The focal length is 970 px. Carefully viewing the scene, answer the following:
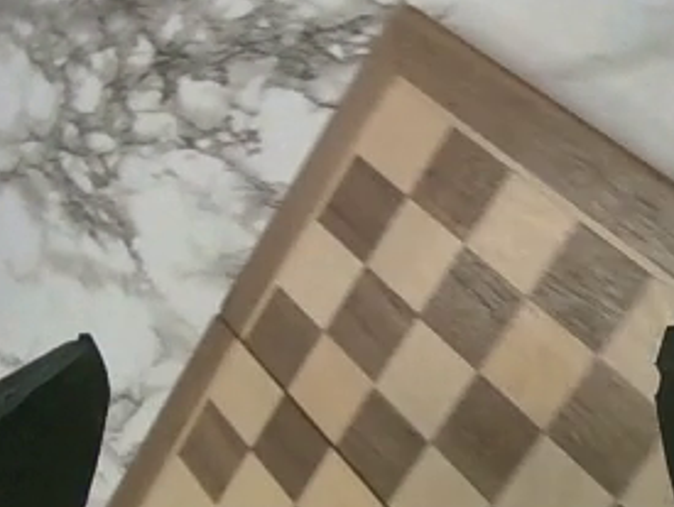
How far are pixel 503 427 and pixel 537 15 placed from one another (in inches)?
5.87

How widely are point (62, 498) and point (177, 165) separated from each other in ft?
1.117

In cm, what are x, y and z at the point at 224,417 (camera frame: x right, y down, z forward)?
(-4.4, 6.5, 38.8)

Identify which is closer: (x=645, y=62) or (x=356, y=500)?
(x=645, y=62)

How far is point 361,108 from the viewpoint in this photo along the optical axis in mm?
362

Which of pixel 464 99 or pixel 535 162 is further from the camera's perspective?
pixel 464 99

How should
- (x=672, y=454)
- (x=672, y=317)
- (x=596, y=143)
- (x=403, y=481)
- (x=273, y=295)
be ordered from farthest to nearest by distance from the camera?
(x=273, y=295) → (x=403, y=481) → (x=596, y=143) → (x=672, y=317) → (x=672, y=454)

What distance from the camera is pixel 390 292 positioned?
342mm

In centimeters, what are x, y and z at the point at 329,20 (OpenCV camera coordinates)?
(-0.3, -10.0, 41.3)

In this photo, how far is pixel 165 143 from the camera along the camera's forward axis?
47.3 centimetres

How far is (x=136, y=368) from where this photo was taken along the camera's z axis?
46.6cm

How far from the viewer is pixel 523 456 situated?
11.82 inches

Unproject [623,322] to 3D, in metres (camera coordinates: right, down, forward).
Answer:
(0.086, 0.021, 0.284)

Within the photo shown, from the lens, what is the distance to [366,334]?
0.347 metres

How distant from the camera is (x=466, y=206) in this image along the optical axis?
32.6 cm

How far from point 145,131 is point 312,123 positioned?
111mm

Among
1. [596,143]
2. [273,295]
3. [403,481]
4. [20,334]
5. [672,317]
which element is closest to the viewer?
[672,317]

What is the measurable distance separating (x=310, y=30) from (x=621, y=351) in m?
0.209

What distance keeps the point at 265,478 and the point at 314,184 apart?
113 millimetres

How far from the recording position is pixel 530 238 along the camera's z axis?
30.8cm

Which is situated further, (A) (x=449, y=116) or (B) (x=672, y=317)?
(A) (x=449, y=116)

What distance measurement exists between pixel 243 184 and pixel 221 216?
0.019m

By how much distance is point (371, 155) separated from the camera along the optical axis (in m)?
0.356
